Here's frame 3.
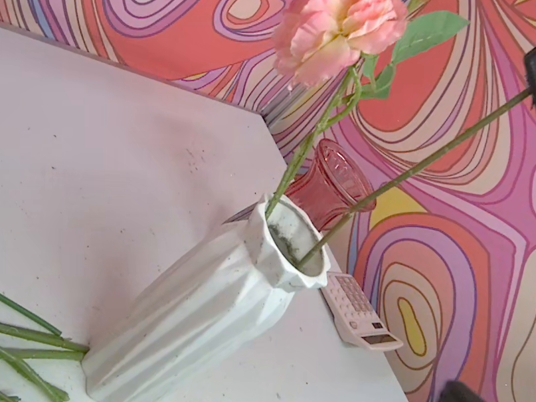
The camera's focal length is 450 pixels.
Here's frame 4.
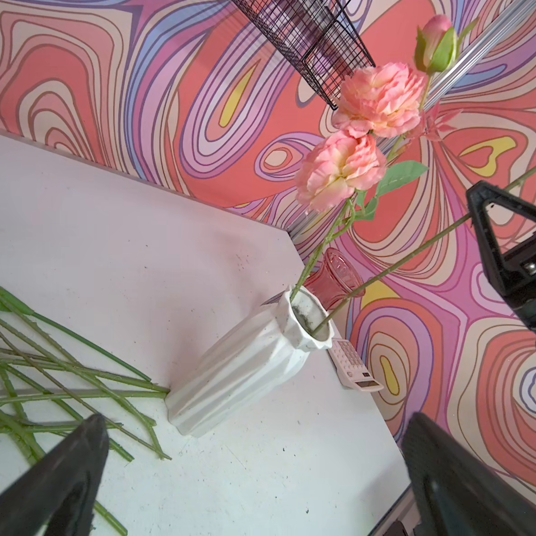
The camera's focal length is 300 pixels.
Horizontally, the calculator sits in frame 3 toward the right.
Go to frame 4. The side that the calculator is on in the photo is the right.
